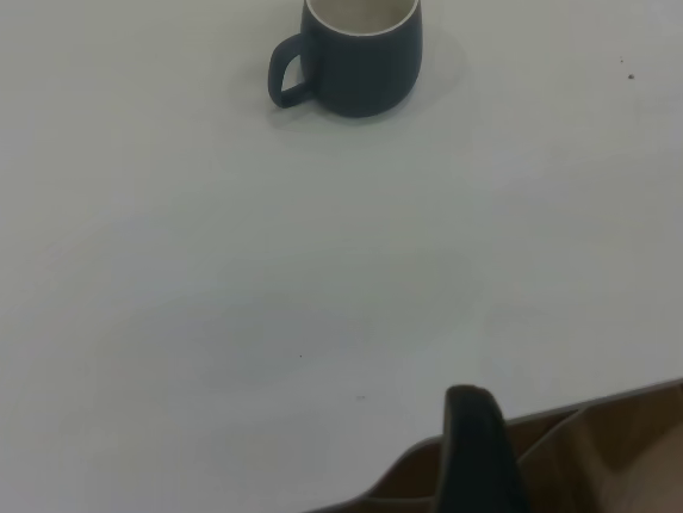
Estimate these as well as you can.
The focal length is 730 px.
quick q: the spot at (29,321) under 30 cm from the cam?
No

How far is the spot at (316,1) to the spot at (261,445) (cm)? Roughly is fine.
32

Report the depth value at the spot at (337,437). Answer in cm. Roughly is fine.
47

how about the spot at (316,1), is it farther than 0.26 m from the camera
Yes

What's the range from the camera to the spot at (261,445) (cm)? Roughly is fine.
46

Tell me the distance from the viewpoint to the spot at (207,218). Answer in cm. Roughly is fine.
53

